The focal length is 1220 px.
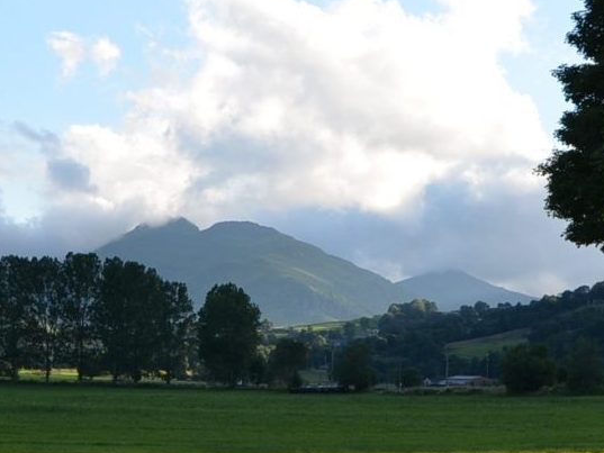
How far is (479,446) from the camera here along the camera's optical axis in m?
55.9

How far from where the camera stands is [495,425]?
7724cm

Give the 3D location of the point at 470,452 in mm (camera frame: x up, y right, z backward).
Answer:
(-9598, 7065, -52001)

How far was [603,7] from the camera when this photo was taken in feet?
118

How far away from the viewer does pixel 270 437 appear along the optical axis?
6294 centimetres

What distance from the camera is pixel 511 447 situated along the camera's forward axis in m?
54.8

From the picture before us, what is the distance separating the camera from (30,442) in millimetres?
56502

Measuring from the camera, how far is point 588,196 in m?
35.4

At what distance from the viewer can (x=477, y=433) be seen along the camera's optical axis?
68.0 meters

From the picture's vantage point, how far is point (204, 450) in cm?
5286
